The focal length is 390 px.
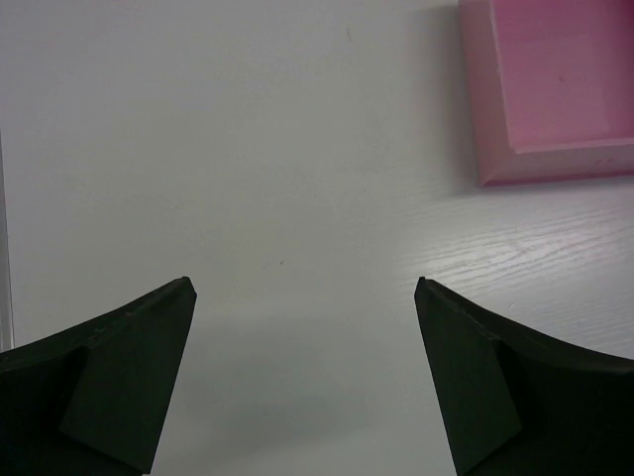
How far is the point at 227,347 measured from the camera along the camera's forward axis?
0.304 meters

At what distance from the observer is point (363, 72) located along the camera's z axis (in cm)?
32.8

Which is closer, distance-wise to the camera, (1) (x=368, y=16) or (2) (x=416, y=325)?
(2) (x=416, y=325)

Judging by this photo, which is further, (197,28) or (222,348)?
(197,28)

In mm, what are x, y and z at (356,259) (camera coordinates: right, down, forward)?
(28, 16, 304)

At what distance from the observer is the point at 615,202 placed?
0.289 metres

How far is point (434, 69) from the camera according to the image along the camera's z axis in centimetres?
32.1

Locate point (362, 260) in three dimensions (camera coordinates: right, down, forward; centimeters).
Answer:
(3.2, 1.7, 30.3)

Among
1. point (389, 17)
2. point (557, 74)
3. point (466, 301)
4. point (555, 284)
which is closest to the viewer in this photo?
point (466, 301)

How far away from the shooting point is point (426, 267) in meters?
0.297

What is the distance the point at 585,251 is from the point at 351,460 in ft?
0.760

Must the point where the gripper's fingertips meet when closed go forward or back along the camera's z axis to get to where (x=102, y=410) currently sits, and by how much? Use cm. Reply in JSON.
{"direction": "back", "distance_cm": 6.1}

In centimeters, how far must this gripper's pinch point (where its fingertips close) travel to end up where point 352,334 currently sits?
15.8

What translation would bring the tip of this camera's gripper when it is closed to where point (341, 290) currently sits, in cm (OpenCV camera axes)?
(2.3, 2.1, 15.2)

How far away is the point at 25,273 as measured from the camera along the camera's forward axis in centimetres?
33.3

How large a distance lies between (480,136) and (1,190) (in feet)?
1.367

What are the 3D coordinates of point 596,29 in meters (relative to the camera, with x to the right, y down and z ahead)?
(0.222, -0.168, 0.309)

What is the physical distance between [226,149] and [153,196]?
0.075 meters

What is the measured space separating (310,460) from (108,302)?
205 millimetres

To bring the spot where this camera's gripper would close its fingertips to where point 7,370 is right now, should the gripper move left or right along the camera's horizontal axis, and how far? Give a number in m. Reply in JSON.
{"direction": "left", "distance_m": 0.047}

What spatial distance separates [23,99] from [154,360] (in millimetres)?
376

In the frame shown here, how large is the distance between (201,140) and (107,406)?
0.279 metres

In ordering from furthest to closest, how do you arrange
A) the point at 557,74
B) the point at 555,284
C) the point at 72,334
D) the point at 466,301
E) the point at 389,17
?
the point at 389,17 → the point at 557,74 → the point at 555,284 → the point at 466,301 → the point at 72,334

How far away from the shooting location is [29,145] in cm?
35.3

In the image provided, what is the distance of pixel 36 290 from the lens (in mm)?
329

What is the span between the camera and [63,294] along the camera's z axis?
326mm

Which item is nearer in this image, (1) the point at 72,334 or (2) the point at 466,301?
(1) the point at 72,334
